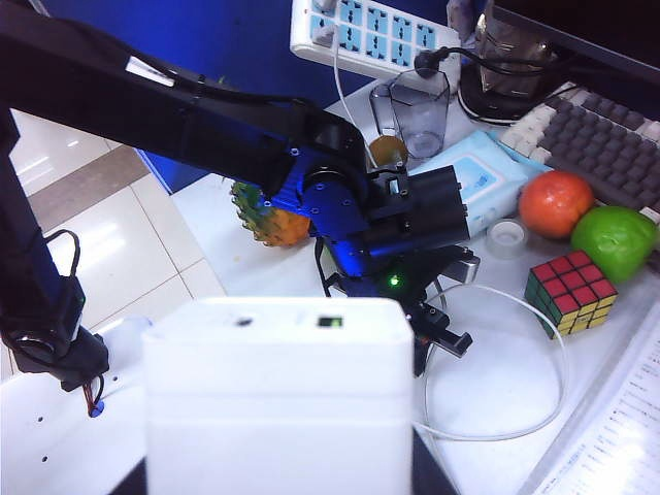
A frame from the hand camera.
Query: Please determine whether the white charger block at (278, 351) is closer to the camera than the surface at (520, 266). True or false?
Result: true
